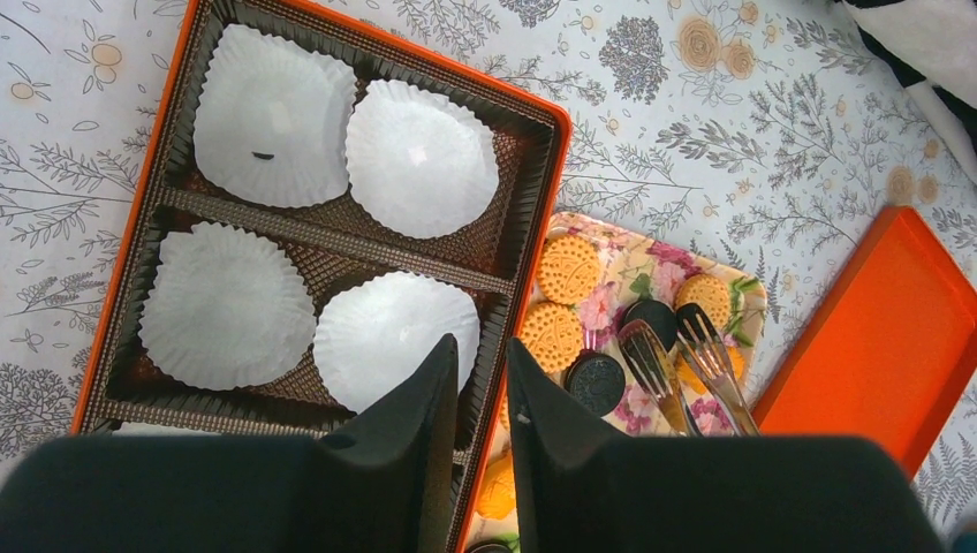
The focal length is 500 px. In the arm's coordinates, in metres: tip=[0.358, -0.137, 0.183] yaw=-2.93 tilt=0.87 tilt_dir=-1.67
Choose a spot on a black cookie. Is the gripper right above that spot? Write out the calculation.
Black cookie: pixel (595, 375)
Going straight down, the gripper lands at: (395, 296)
Error right in the picture ≈ 0.138 m
Error up in the picture ≈ -0.059 m
Picture right, in the arm's axes = (cos(yaw), sin(yaw)) = (cos(-2.93), sin(-2.93)) = (-0.978, -0.210)
Picture up, in the arm's axes = (-sin(yaw), cos(yaw)) = (0.210, -0.978)
Move = error right × picture right + error up × picture up = 0.138 × (-0.978, -0.210) + (-0.059) × (0.210, -0.978) = (-0.147, 0.029) m
Goal = tip + move = (0.358, -0.137) + (-0.147, 0.029) = (0.211, -0.108) m
Length of the move = √((-0.147)² + 0.029²) = 0.150 m
Lined up (within 0.02 m)? 0.150 ≥ 0.02, so no
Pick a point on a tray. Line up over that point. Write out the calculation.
Tray: pixel (340, 248)
Going straight down, the gripper lands at: (395, 296)
Error right in the picture ≈ -0.034 m
Error up in the picture ≈ 0.030 m
Picture right, in the arm's axes = (cos(yaw), sin(yaw)) = (cos(-2.93), sin(-2.93)) = (-0.978, -0.210)
Picture up, in the arm's axes = (-sin(yaw), cos(yaw)) = (0.210, -0.978)
Move = error right × picture right + error up × picture up = -0.034 × (-0.978, -0.210) + 0.030 × (0.210, -0.978) = (0.040, -0.022) m
Goal = tip + move = (0.358, -0.137) + (0.040, -0.022) = (0.398, -0.159) m
Length of the move = √(0.040² + (-0.022)²) = 0.046 m
Lined up to begin with (within 0.02 m)? 0.046 ≥ 0.02, so no
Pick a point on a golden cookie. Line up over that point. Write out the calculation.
Golden cookie: pixel (568, 275)
Going straight down, the gripper lands at: (395, 296)
Error right in the picture ≈ 0.117 m
Error up in the picture ≈ 0.012 m
Picture right, in the arm's axes = (cos(yaw), sin(yaw)) = (cos(-2.93), sin(-2.93)) = (-0.978, -0.210)
Picture up, in the arm's axes = (-sin(yaw), cos(yaw)) = (0.210, -0.978)
Move = error right × picture right + error up × picture up = 0.117 × (-0.978, -0.210) + 0.012 × (0.210, -0.978) = (-0.112, -0.036) m
Goal = tip + move = (0.358, -0.137) + (-0.112, -0.036) = (0.246, -0.173) m
Length of the move = √((-0.112)² + (-0.036)²) = 0.118 m
Lined up to begin with (within 0.02 m)? 0.118 ≥ 0.02, so no
